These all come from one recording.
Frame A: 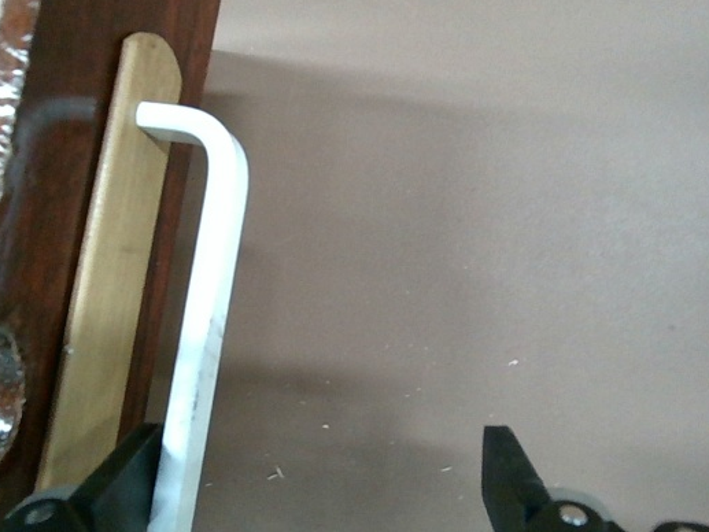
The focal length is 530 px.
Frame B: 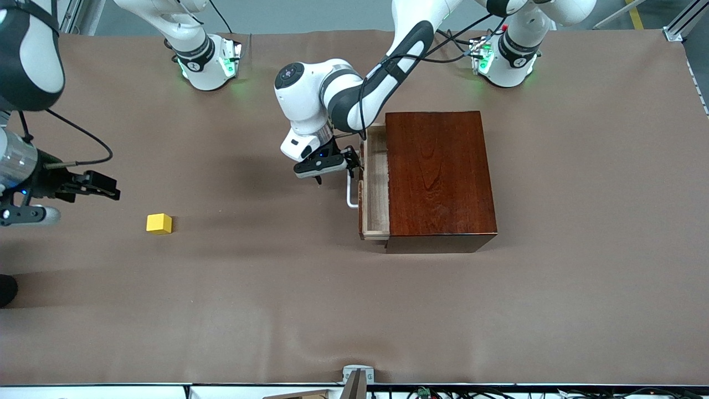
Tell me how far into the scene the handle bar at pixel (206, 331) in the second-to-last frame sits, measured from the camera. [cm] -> 14.2 centimeters
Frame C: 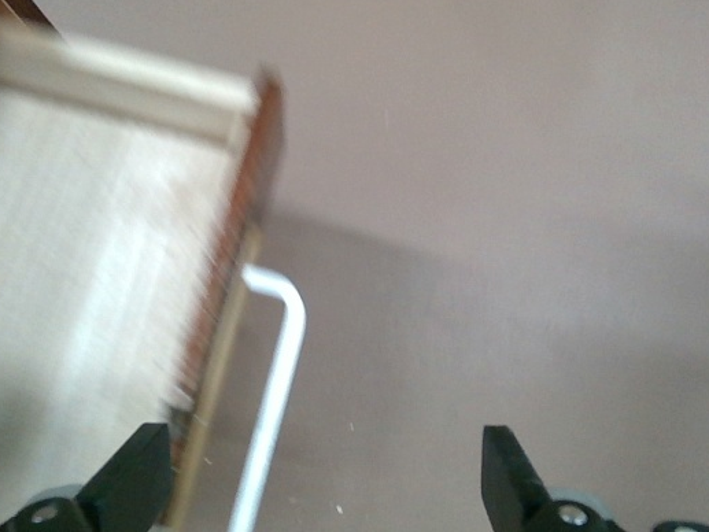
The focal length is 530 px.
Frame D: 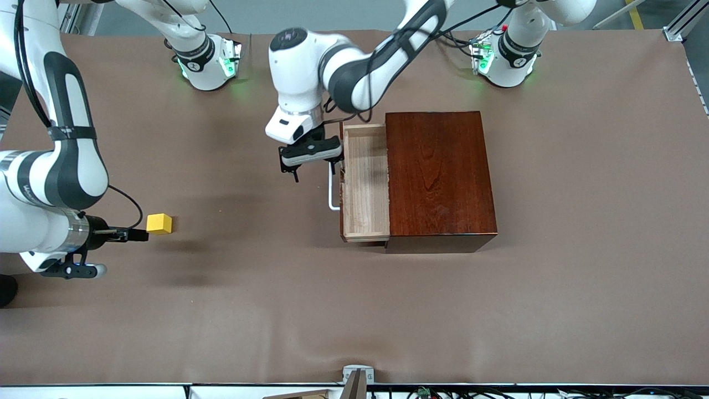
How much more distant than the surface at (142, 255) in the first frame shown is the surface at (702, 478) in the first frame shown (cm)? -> 8.2 centimeters
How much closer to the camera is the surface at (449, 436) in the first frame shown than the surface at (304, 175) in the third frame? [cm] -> 14.7 centimeters
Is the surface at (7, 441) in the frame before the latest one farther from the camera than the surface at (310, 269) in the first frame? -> nope
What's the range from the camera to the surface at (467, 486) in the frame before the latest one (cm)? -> 38.3 centimeters
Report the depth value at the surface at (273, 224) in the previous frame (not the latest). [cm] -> 41.0 centimeters
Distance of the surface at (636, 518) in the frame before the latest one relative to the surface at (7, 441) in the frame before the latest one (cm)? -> 40.1 centimeters
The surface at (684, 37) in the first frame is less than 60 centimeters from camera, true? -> yep
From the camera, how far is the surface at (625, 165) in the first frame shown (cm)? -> 26.6 centimeters
